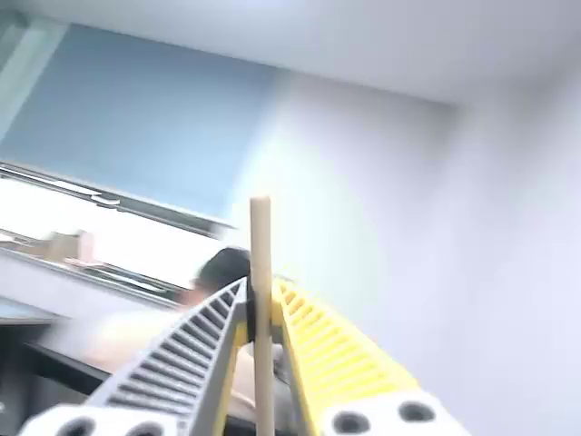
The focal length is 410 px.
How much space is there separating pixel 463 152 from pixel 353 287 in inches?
33.52

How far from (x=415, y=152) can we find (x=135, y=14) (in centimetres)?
157.5

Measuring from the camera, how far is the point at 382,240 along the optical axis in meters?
1.94

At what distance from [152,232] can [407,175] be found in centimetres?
127.0

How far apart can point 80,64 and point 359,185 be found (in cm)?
162.2

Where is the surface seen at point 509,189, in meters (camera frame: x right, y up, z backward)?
(0.905, 0.093, -1.642)

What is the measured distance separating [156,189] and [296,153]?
0.71m

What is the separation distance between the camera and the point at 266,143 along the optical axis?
2.09 metres

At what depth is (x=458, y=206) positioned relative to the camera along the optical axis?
1.92 metres

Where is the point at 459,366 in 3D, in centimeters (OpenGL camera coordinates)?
(69.8, -59.9, -161.9)

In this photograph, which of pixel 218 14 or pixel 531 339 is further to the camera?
pixel 218 14

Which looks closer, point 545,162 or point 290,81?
point 545,162

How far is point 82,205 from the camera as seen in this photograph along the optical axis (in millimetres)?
2043

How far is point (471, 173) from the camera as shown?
6.288ft

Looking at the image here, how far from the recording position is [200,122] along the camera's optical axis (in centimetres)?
212.9

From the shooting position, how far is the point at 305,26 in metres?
1.84

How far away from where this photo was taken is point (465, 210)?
73.79 inches

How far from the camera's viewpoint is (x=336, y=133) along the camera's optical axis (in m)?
2.09

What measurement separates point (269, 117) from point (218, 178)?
412 millimetres

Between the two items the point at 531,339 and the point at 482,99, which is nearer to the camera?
the point at 531,339

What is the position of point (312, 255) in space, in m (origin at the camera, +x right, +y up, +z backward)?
(0.151, -0.202, -1.944)
